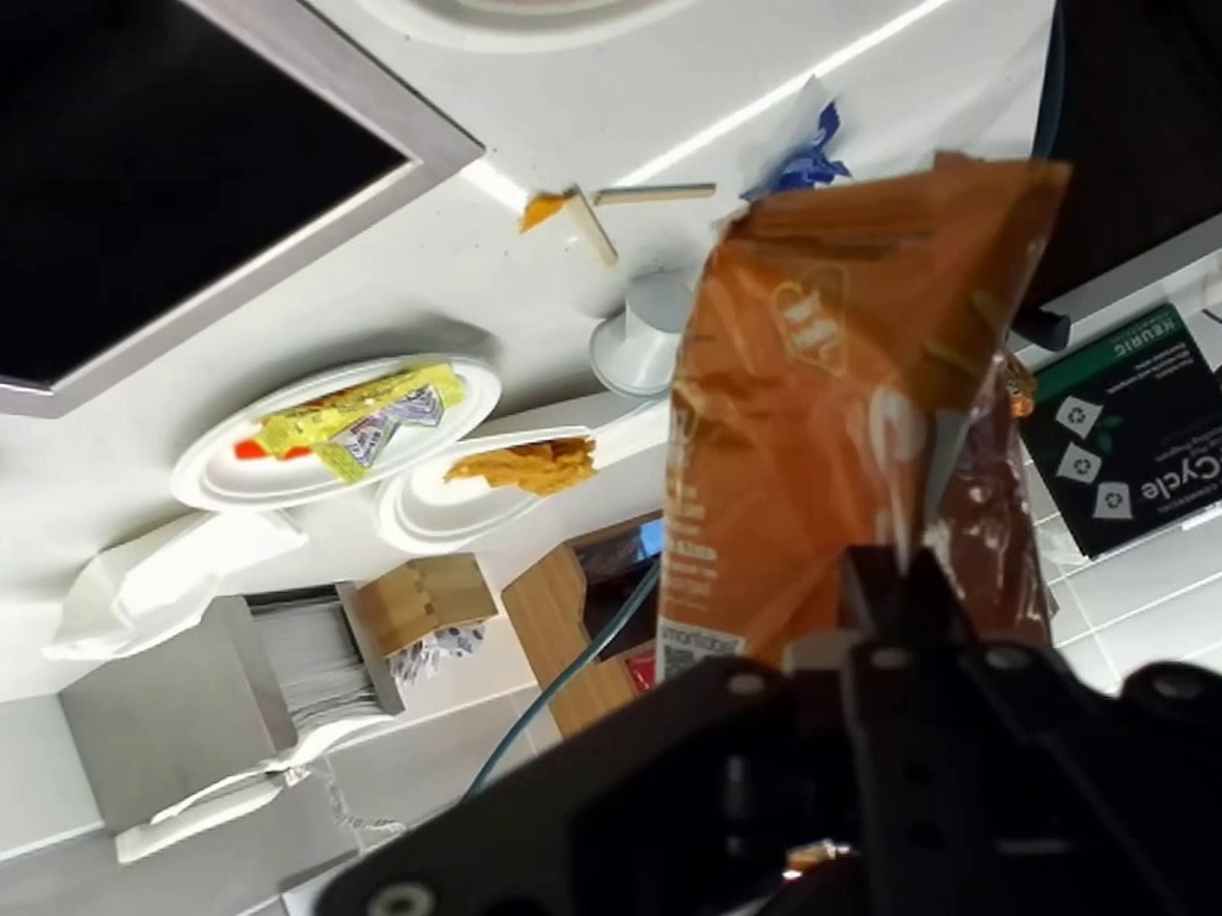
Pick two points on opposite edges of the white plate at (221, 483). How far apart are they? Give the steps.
Physical size ≈ 14.5 cm
Opposite edges: (173, 483), (497, 380)
Apparent size = √((497 − 173)² + (483 − 380)²) = 340 px
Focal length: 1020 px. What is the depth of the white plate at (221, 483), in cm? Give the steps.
Depth = focal length × physical size ÷ apparent size = 1020 × 14.5 ÷ 340 = 43.5 cm
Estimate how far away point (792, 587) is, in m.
0.17
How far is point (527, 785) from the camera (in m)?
0.10
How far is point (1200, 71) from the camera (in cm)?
112.6
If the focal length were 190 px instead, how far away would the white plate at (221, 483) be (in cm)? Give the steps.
Depth = focal length × physical size ÷ apparent size = 190 × 14.5 ÷ 340 = 8.1 cm
